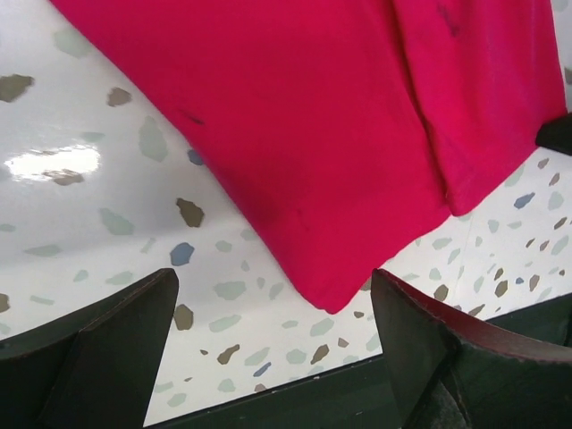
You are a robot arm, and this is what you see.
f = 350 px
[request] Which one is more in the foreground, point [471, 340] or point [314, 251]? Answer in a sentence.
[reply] Point [471, 340] is closer to the camera.
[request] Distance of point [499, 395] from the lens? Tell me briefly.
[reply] Looks like 0.059 metres.
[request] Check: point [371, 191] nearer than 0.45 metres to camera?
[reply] Yes.
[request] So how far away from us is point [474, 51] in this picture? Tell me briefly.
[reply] Roughly 0.191 metres from the viewpoint.
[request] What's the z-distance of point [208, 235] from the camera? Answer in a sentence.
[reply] It's 0.195 metres away.
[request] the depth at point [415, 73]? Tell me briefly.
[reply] Somewhere near 0.184 metres.
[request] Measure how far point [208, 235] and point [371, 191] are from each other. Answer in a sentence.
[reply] I'd say 0.100 metres.
